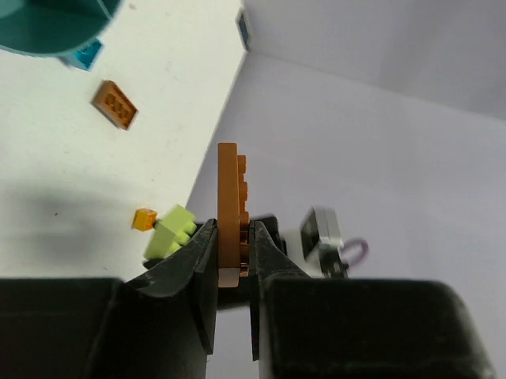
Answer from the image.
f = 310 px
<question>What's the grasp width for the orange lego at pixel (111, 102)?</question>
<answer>3.5 centimetres.</answer>
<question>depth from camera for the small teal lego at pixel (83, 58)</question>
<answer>29.0 centimetres.</answer>
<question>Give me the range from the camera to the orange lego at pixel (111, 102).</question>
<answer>36.3 centimetres.</answer>
